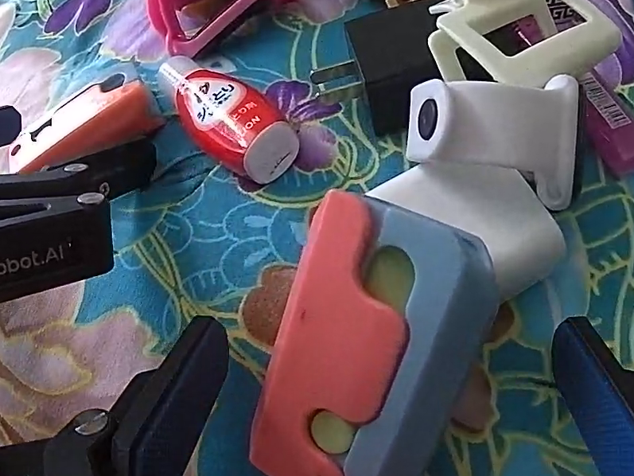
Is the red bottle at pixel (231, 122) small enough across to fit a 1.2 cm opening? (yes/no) no
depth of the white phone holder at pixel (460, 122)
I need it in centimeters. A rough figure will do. It's about 11 cm away.
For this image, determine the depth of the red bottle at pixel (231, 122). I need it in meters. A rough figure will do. Maybe 0.15 m.
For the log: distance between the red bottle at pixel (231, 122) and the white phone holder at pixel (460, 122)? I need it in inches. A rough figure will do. I'd say 3 in.
